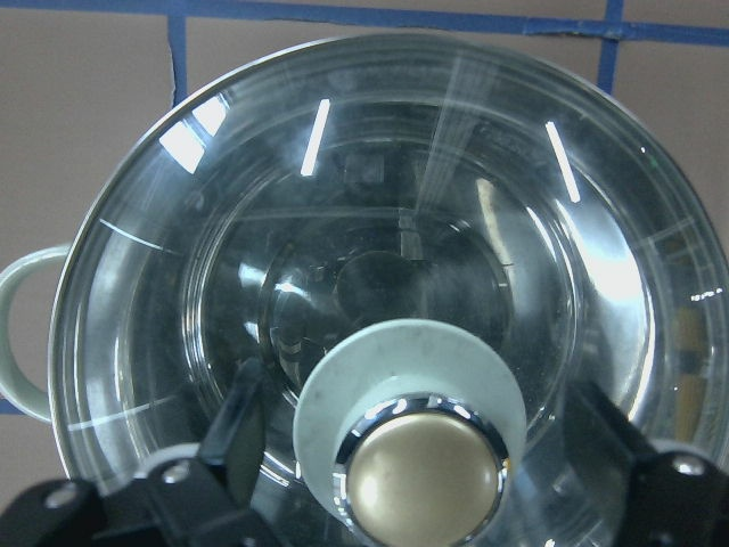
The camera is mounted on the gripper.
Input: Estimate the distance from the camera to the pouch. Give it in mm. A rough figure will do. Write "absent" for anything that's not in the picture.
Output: absent
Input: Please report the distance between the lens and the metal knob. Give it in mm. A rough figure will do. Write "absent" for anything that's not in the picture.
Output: roughly 123 mm
